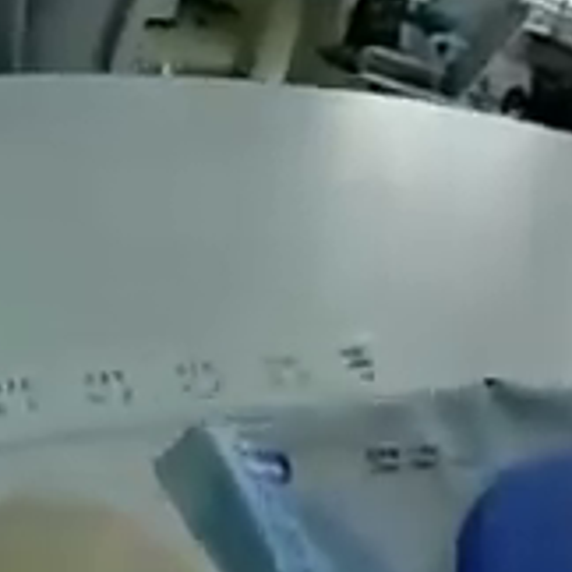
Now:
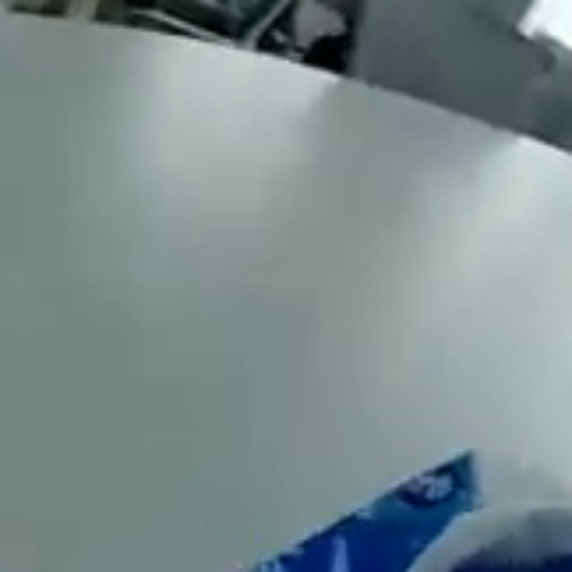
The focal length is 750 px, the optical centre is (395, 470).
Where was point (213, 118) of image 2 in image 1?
[557, 179]
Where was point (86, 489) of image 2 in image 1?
out of view
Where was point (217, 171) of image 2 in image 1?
out of view
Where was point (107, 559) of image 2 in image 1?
out of view
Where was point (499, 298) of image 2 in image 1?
out of view
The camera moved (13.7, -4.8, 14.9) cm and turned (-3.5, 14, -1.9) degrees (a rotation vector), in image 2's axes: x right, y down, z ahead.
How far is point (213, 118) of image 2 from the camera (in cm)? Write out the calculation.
Match in image 1: (557, 179)
Lens distortion: too large to triangulate
Estimated depth ≈ 50.6 cm
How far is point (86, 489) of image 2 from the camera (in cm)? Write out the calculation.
Match in image 1: out of view, so can't triangulate
Estimated depth ≈ 23.8 cm
